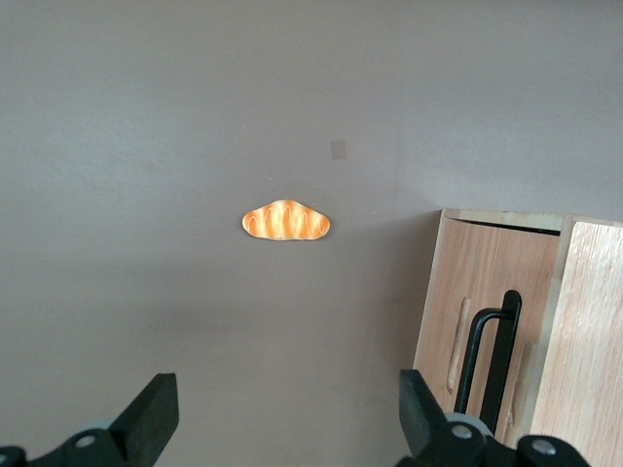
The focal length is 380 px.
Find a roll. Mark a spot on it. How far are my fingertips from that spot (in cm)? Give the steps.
Where the fingertips would meet: at (286, 360), depth ≈ 16.3 cm
Roll: at (284, 220), depth ≈ 57.6 cm
Ahead = object depth - fingertip depth = 57.6 - 16.3 = 41.3 cm
Right of the fingertips ≈ -3.3 cm
Down from the fingertips ≈ -8.1 cm
Total distance = √(ahead² + right² + down²) = √(41.3² + (-3.3)² + (-8.1)²) = 42.2 cm
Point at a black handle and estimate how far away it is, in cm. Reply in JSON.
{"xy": [496, 355], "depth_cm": 36.1}
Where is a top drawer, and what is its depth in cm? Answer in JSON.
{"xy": [506, 258], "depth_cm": 37.9}
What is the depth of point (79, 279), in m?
0.629
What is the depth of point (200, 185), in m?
0.610
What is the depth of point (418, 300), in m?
0.620
